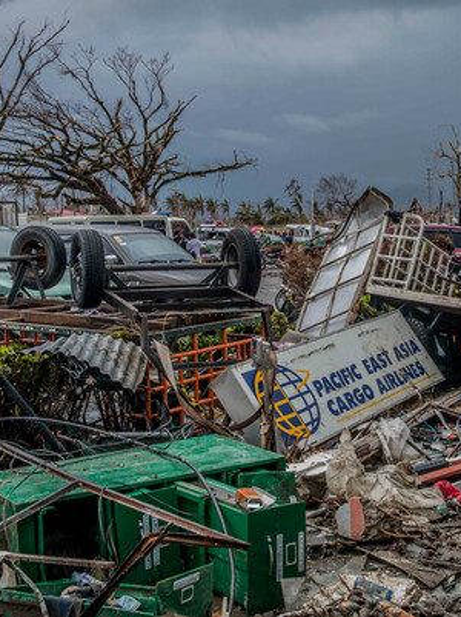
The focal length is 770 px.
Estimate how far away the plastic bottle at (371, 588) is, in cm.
466.8
